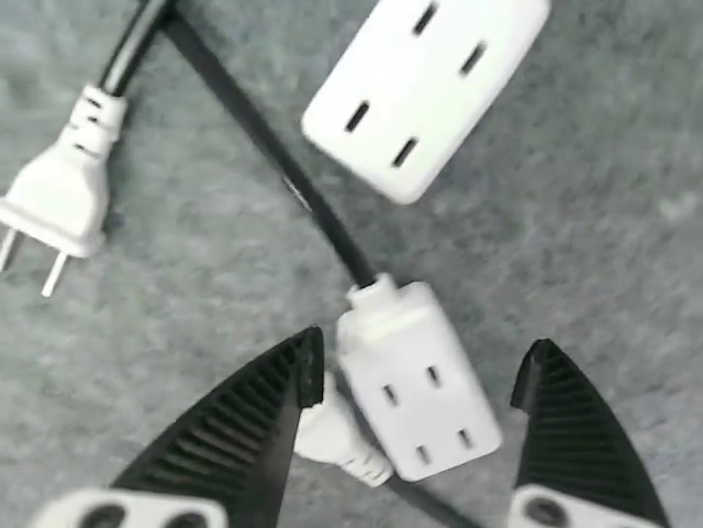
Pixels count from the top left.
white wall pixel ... white wall not visible
